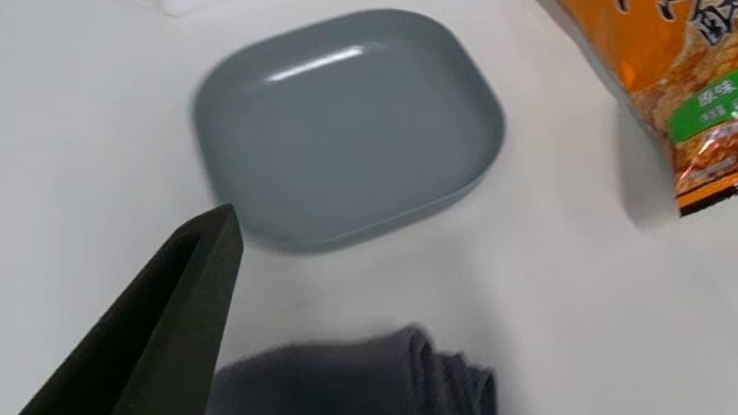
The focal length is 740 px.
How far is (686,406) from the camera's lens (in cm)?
25.1

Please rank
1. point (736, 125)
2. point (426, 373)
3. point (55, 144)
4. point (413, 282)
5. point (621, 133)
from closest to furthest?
point (426, 373), point (736, 125), point (413, 282), point (621, 133), point (55, 144)

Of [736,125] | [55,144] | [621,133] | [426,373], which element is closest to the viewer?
[426,373]

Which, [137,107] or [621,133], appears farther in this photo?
[137,107]

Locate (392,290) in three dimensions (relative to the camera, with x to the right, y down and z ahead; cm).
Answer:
(1.1, 3.5, 30.5)

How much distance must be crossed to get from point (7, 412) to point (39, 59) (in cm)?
21.8

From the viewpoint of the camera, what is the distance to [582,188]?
0.323 meters

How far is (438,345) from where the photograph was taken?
285 millimetres

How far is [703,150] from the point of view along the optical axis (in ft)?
0.878

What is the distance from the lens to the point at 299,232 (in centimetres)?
32.4

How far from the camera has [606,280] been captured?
0.956 feet

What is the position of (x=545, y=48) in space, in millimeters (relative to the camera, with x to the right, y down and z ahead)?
(94, -84, 386)

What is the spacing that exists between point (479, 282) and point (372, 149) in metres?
0.089

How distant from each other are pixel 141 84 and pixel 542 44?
0.705ft

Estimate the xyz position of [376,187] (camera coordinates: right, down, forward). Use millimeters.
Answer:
(5, -9, 338)

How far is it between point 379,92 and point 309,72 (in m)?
0.039

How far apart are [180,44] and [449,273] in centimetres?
22.0

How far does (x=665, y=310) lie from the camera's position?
10.92 inches

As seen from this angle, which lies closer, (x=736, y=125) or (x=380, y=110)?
(x=736, y=125)

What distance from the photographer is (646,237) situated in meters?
0.301

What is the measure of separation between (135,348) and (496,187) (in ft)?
0.832

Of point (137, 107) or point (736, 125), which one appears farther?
point (137, 107)

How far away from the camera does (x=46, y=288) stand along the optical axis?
0.336 metres
